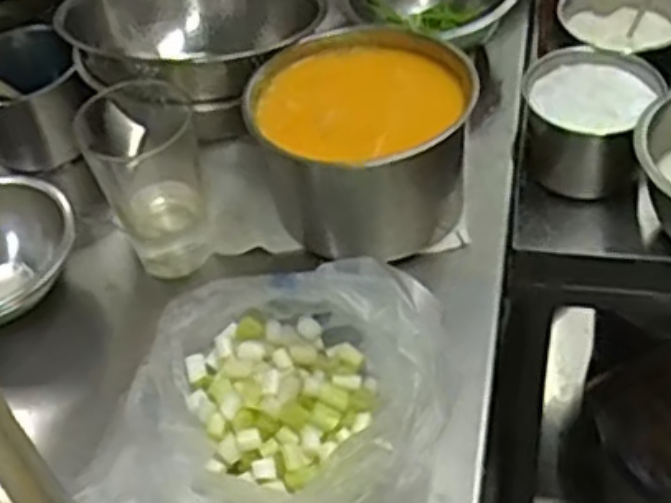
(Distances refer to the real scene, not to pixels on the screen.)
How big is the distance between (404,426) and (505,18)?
0.520 m

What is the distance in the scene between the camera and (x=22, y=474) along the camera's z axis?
480 millimetres

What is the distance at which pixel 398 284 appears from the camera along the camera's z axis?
603mm

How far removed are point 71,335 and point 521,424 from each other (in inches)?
20.49

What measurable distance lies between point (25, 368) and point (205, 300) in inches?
6.72

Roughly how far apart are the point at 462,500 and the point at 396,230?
0.789ft

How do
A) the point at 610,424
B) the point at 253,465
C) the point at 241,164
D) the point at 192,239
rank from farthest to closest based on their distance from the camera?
1. the point at 610,424
2. the point at 241,164
3. the point at 192,239
4. the point at 253,465

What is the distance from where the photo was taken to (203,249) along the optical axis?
0.783m

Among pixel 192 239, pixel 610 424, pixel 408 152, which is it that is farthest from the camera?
pixel 610 424

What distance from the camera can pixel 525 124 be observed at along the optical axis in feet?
2.756

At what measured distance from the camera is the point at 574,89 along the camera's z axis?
836mm

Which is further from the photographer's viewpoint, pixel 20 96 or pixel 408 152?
pixel 20 96

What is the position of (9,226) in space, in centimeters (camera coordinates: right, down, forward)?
(-26.4, -2.0, 75.9)

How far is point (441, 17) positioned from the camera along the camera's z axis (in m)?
0.937

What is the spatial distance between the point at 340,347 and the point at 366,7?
1.337 feet

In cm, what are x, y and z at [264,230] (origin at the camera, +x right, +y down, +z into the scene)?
(-5.9, -1.8, 77.5)

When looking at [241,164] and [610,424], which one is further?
[610,424]

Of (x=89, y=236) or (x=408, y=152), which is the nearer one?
(x=408, y=152)

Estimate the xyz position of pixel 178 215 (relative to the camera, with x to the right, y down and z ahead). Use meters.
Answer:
(-0.127, -0.030, 0.764)

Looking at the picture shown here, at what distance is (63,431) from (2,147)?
0.317 m

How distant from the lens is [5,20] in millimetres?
887

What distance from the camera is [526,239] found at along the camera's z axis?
81.0cm

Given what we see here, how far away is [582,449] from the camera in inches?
56.68
